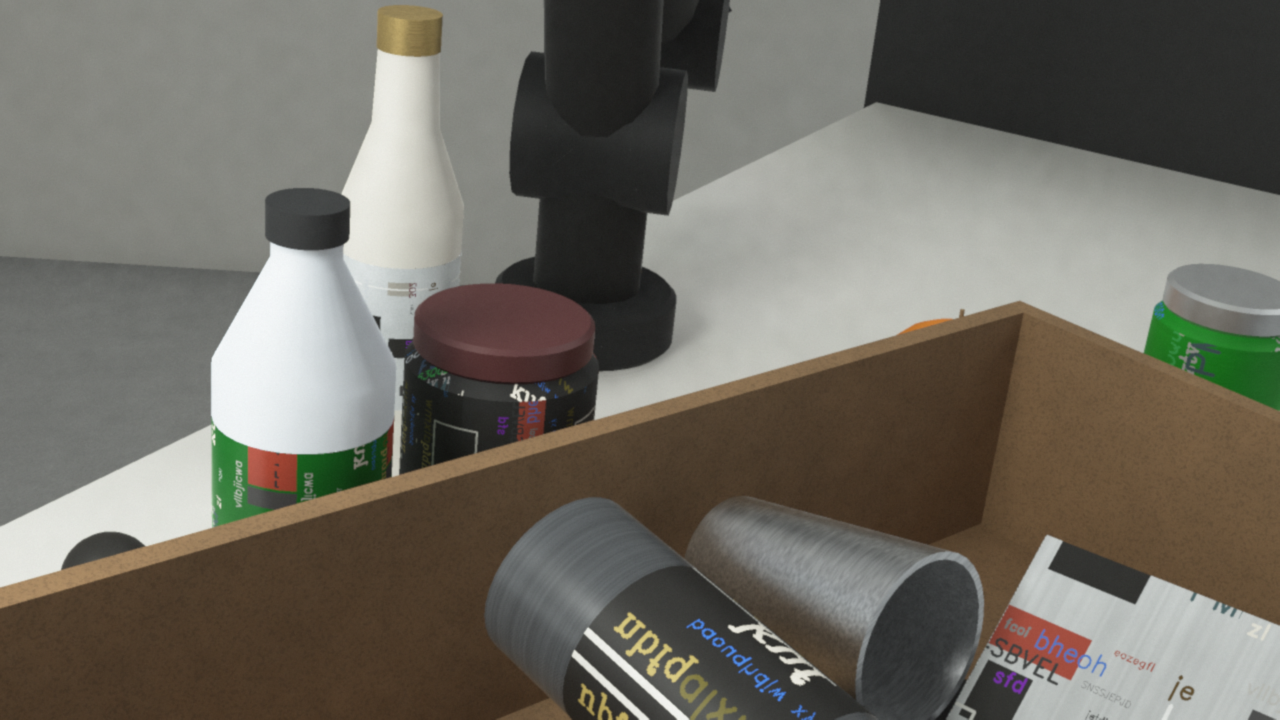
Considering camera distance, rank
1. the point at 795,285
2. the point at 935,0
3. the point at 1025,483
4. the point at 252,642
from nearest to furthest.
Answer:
1. the point at 252,642
2. the point at 1025,483
3. the point at 795,285
4. the point at 935,0

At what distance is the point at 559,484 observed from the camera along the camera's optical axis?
2.154 feet

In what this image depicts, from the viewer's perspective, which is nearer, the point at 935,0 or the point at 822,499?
the point at 822,499

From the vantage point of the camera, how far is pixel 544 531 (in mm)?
529

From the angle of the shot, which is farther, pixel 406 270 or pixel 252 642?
pixel 406 270

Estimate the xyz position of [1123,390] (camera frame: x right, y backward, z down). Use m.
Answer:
(0.224, -0.794, 0.014)

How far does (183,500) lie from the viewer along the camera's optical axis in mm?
824

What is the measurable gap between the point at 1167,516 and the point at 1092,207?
660mm

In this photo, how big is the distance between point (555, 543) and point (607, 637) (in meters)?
0.04

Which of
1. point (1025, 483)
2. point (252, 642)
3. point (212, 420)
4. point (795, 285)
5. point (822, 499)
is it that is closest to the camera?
point (252, 642)

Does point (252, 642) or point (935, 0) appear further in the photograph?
point (935, 0)

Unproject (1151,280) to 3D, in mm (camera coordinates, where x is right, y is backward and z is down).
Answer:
(375, -1254, -58)

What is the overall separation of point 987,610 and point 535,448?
0.27 m

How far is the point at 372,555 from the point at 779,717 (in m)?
0.19

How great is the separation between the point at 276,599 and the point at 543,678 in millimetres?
115

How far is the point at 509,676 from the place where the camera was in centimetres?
67.9

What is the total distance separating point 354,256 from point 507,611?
0.33m

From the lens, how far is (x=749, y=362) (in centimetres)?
104.3

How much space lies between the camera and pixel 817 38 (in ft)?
10.08

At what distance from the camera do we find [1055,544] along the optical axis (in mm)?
645

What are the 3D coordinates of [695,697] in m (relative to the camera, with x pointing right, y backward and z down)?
(0.016, -0.481, 0.095)

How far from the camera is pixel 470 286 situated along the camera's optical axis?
2.380ft

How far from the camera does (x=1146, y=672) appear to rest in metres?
0.60
